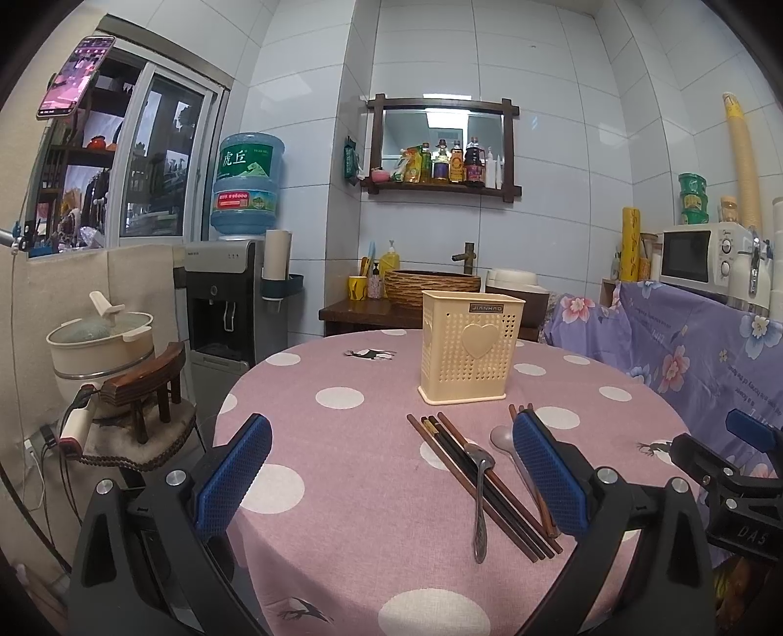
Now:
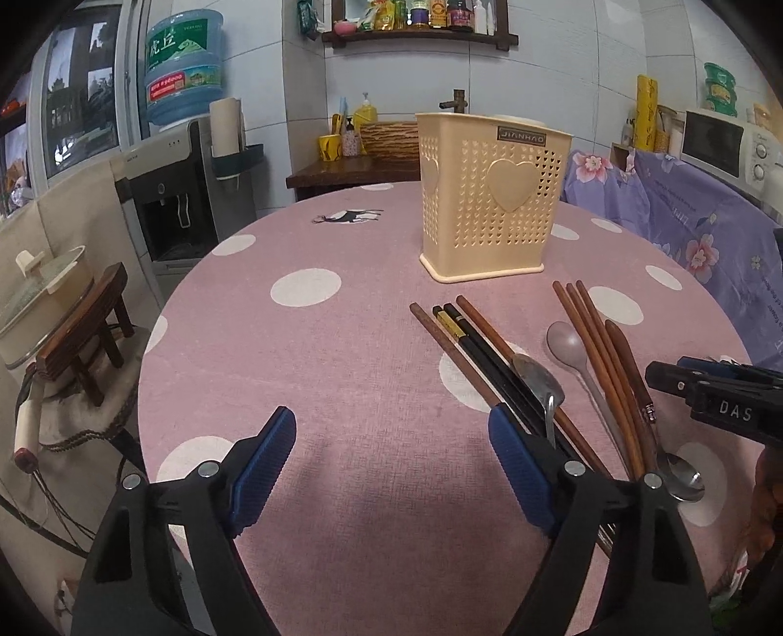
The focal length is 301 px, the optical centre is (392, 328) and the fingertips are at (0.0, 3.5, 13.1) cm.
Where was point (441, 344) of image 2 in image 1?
[423, 436]
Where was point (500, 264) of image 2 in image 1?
[471, 394]
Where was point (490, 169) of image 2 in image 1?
[463, 331]
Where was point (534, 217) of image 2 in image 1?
[496, 361]
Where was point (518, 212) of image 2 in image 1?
[484, 358]
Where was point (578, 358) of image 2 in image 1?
[510, 446]
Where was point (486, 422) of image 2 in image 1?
[443, 474]
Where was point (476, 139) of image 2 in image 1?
[456, 312]
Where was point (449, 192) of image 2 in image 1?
[437, 346]
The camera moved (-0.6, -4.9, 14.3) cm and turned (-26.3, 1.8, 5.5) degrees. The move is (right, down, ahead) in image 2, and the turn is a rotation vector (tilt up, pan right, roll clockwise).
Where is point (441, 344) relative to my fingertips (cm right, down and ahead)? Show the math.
Match in image 1: (423, 436)
Lens distortion: too large to triangulate
Depth by eye: about 21.2 cm
Right of the camera = (x - centre x) * depth / focal length = (441 - 392) * 21.2 / 301 = 3.5 cm
Down from the camera = (y - centre y) * depth / focal length = (344 - 328) * 21.2 / 301 = 1.1 cm
Offset = (right, down, depth) - fingertips = (3.5, 1.1, 21.2) - (0.0, 3.5, 13.1) = (3.5, -2.4, 8.1) cm
Between the fingers? no
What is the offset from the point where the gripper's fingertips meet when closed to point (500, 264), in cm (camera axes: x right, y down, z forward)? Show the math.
Match in image 1: (471, 394)
Lens distortion: too large to triangulate
Depth by eye: about 28.4 cm
Right of the camera: about 10.9 cm
Down from the camera: about -6.5 cm
Offset = (right, down, depth) - fingertips = (10.9, -6.5, 28.4) - (0.0, 3.5, 13.1) = (10.9, -10.0, 15.3) cm
Between the fingers? no
